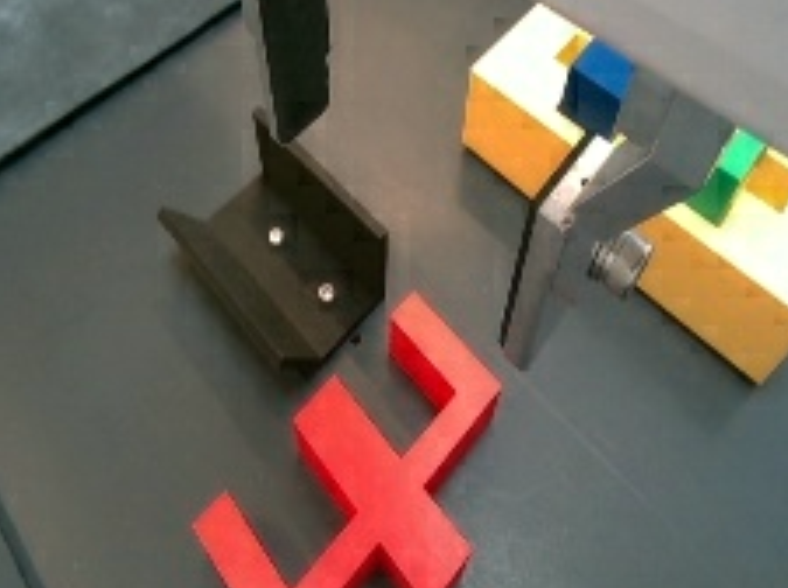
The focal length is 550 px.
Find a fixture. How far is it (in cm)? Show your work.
Position in the image: (285, 257)
Edge pixels: (231, 200), (355, 328)
Size in pixels = √((355 − 231)² + (328 − 200)²) = 178 px
Physical size ≈ 11.9 cm
Distance = focal length × physical size / size in pixels = 550 × 11.9 / 178 = 36.8 cm
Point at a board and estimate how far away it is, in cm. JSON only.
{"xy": [530, 106], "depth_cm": 35.7}
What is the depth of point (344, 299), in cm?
35.1
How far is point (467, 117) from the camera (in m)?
0.398
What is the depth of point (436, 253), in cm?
37.5
